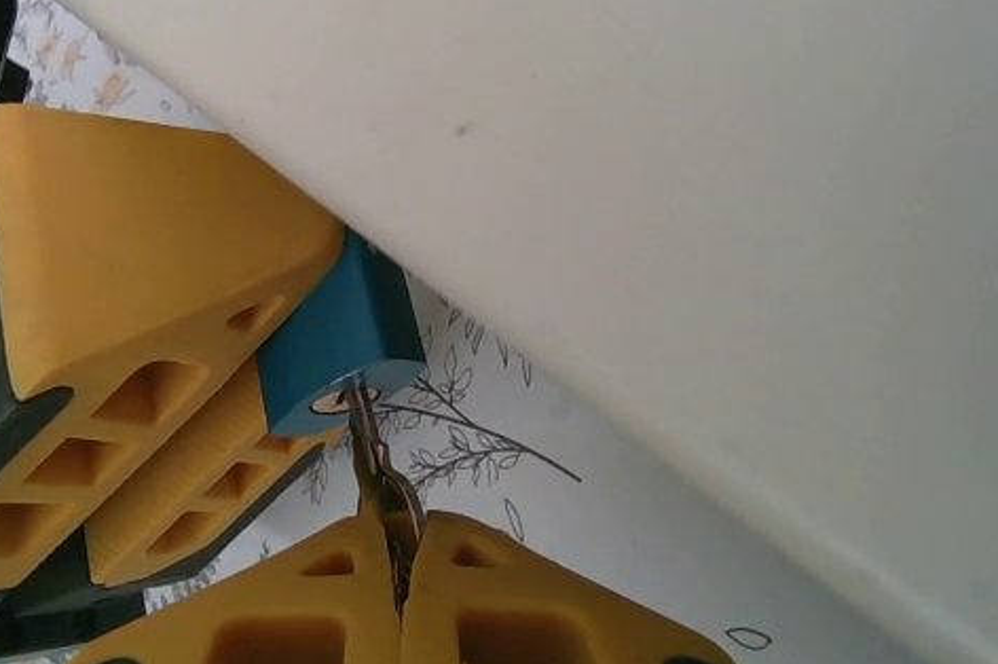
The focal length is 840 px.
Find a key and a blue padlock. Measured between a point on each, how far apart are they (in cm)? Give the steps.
Key: pixel (375, 462), depth ≈ 9.5 cm
Blue padlock: pixel (345, 343), depth ≈ 9.5 cm
Gap across the image ≈ 1.4 cm
Depth gap = 9.5 - 9.5 = 0.0 cm
Total distance = √(gap across the image² + depth gap²) = √(1.4² + 0.0²) = 1.4 cm
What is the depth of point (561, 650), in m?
0.07
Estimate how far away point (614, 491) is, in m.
0.13
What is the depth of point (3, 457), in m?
0.08
